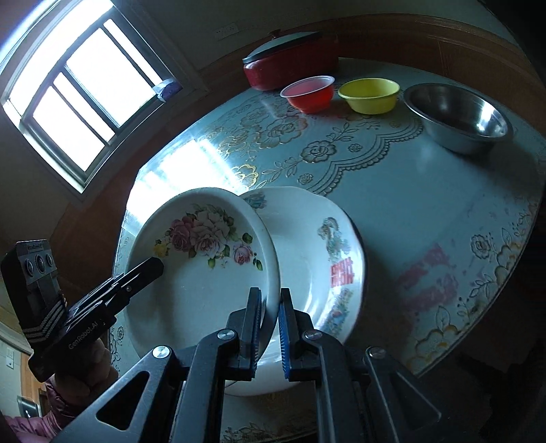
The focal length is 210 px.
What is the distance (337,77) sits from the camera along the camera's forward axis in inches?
17.65

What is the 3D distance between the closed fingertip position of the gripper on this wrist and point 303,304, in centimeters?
5.9

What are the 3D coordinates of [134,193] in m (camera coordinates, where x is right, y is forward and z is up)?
(-0.477, 0.622, 0.159)

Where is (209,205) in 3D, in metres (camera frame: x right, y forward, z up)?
(-0.047, 0.158, 0.025)

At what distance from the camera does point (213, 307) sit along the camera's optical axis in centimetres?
14.7

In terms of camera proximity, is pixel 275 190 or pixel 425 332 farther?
pixel 275 190

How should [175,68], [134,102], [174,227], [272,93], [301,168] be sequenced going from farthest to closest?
1. [134,102]
2. [175,68]
3. [272,93]
4. [301,168]
5. [174,227]

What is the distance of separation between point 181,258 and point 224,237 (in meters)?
0.05

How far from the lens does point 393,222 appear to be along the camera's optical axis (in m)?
0.19

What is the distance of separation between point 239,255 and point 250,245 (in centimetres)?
1.2

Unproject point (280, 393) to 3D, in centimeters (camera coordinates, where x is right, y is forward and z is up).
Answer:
(1.0, 14.8, -13.7)

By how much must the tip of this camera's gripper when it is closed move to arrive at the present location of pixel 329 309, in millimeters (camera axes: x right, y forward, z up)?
(42, 10, -15)

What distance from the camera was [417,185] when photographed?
19.1cm

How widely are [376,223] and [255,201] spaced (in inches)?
5.17

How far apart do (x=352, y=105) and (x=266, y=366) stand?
38.9 centimetres

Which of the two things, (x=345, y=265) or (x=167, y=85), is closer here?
(x=345, y=265)

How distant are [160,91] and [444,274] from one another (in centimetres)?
157.7

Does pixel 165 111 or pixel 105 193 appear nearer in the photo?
pixel 165 111

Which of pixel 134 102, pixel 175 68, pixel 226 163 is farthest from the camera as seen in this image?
pixel 134 102

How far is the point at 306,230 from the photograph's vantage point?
0.19 metres

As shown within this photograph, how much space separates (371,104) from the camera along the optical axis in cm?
25.8

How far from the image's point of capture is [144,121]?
3.555ft

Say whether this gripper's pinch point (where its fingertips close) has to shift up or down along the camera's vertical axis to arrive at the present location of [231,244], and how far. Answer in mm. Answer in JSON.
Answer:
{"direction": "up", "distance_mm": 32}

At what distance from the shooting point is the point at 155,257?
16.6 centimetres

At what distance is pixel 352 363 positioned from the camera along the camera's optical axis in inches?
2.55

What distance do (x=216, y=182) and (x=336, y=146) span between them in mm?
220

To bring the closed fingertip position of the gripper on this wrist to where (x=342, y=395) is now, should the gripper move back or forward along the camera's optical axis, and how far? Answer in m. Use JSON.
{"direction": "back", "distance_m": 0.084}
